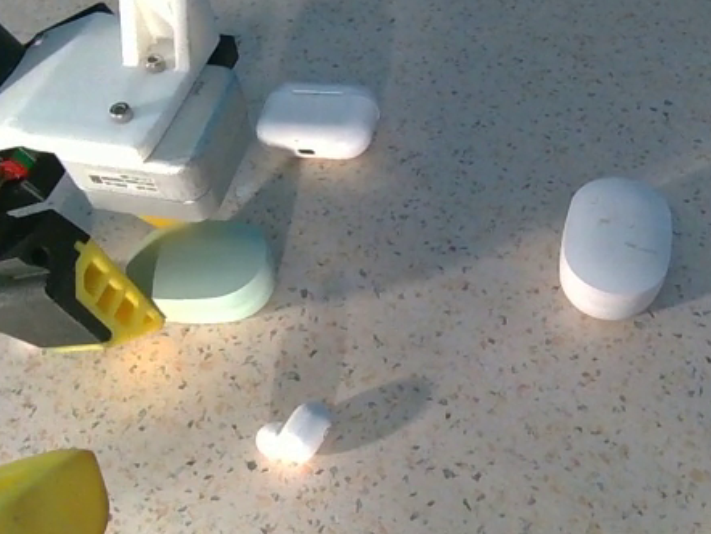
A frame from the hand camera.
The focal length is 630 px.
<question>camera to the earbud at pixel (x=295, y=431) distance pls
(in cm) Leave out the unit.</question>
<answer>22.3</answer>
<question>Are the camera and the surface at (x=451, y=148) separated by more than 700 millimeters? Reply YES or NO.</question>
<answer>NO</answer>
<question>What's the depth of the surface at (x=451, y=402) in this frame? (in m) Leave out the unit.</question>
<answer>0.234</answer>
